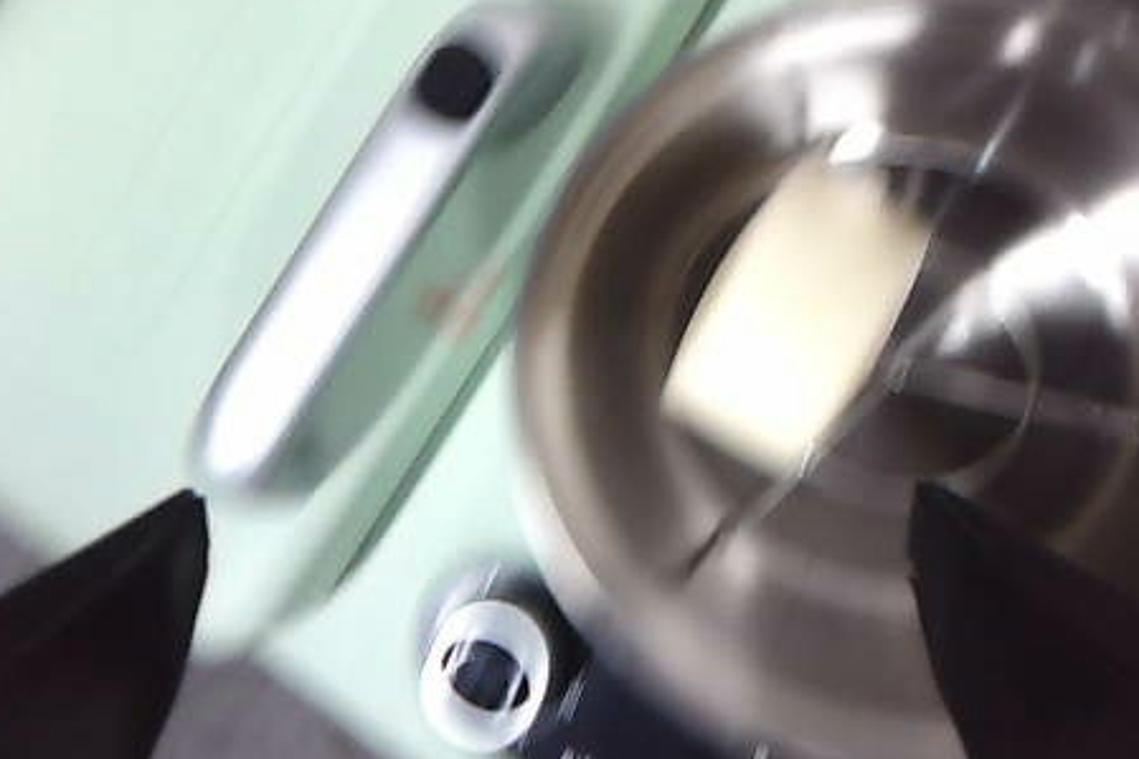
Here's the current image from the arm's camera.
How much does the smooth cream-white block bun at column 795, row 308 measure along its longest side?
The overall length of the smooth cream-white block bun at column 795, row 308 works out to 6.5 centimetres.
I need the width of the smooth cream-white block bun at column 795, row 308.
For the smooth cream-white block bun at column 795, row 308, the width is 3.6 centimetres.
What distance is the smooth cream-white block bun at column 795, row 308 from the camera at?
The distance between the lens and the smooth cream-white block bun at column 795, row 308 is 23.1 centimetres.
